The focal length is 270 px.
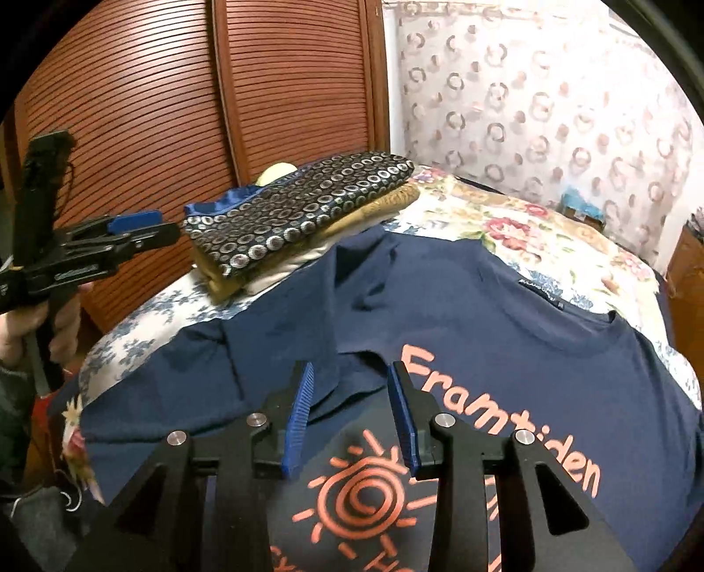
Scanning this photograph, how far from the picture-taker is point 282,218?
0.293 m

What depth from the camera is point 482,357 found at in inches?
7.68

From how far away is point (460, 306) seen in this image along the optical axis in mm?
238

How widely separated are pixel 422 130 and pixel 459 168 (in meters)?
0.423

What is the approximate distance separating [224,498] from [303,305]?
7.57 inches

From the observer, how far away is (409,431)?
77mm

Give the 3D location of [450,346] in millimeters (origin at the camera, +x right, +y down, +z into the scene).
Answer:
(80, 37, 207)

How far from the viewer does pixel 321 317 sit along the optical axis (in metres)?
0.221

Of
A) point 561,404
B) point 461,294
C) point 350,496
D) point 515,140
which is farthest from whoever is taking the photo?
point 515,140

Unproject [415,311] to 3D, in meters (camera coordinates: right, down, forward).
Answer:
(0.057, 0.010, 0.236)

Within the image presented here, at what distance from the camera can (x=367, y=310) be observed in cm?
24.1

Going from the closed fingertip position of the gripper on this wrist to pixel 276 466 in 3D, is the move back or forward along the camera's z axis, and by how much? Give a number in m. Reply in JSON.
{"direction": "back", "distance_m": 0.064}

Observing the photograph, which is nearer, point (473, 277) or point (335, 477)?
point (335, 477)

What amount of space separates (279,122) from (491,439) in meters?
1.016

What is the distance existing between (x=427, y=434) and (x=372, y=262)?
22.5 centimetres

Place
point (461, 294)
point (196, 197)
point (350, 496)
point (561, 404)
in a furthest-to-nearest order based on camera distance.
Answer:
point (196, 197) → point (461, 294) → point (561, 404) → point (350, 496)

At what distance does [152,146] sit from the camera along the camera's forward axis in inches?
21.43

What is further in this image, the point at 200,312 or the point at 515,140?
the point at 515,140

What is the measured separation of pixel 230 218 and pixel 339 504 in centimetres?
34.3

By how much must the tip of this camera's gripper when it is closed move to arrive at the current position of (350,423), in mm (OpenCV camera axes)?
(-1, 45, 40)

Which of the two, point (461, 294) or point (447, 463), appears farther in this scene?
point (461, 294)

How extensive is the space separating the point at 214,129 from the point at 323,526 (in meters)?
0.961

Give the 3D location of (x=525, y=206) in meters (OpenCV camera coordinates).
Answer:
(0.796, -0.428, 1.012)

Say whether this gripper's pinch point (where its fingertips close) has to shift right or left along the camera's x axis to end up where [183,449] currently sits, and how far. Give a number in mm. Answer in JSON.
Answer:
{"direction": "left", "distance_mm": 49}

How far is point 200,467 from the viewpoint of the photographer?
0.061 meters

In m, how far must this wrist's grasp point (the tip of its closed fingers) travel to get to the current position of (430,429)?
0.059

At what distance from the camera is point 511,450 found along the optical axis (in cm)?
6.3
